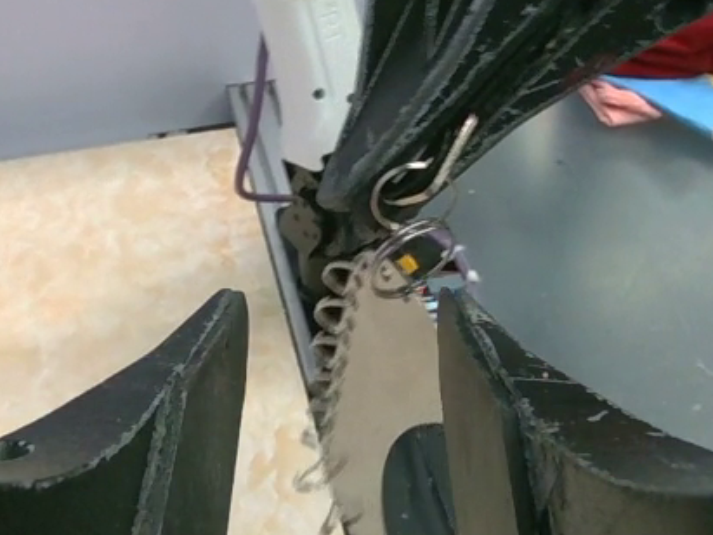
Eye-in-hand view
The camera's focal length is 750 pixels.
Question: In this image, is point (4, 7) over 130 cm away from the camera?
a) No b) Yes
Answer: a

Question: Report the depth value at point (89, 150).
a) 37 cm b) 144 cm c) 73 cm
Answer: c

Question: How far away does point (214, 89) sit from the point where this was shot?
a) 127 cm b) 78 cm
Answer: b

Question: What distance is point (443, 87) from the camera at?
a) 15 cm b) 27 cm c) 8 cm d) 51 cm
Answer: a

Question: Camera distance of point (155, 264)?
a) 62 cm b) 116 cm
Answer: a

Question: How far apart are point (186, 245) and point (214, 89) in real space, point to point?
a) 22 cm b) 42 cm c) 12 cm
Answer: a

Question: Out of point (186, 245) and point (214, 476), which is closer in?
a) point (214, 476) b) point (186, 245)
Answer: a

